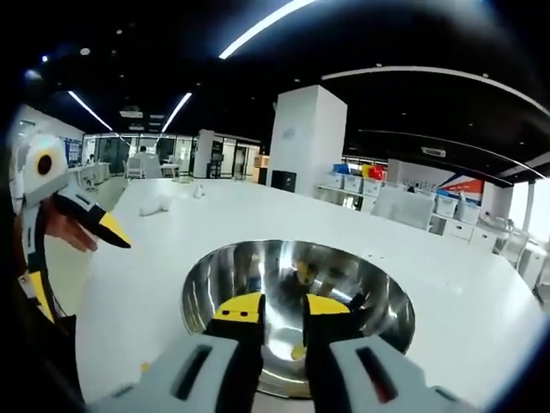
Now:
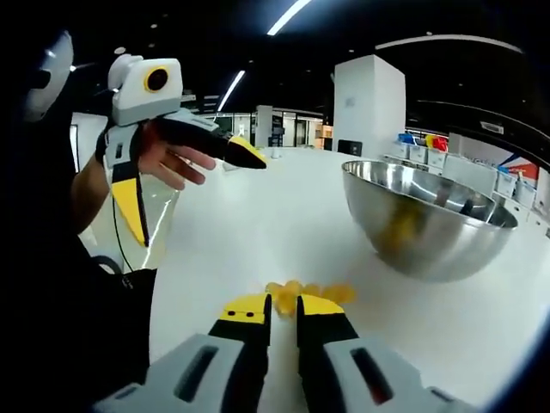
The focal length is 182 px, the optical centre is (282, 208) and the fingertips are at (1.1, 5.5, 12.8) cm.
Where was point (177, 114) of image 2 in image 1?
[67, 188]
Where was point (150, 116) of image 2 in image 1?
[47, 195]
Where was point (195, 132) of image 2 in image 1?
[78, 210]
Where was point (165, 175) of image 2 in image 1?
[70, 239]
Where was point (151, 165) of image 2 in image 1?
[58, 231]
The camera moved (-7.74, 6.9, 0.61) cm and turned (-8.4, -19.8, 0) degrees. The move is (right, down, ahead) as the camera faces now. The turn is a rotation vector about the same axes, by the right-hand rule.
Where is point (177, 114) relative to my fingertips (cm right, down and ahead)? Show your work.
Same point in image 1: (67, 188)
Lens distortion: too large to triangulate
Depth by eye: about 16.4 cm
Right of the camera: about -12.3 cm
Down from the camera: about -11.0 cm
From the fingertips = (right, down, depth) - fingertips = (-12.3, -11.0, 16.4) - (1.1, 5.5, 12.8) = (-13.4, -16.5, 3.6) cm
Would closing now pinch that exact spot? no
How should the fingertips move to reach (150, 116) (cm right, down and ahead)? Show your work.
Same point in image 1: (47, 195)
Lens distortion: too large to triangulate
Depth by eye: about 13.3 cm
Right of the camera: about -13.7 cm
Down from the camera: about -9.5 cm
From the fingertips = (right, down, depth) - fingertips = (-13.7, -9.5, 13.3) - (1.1, 5.5, 12.8) = (-14.8, -15.0, 0.5) cm
Would closing now pinch that exact spot? no
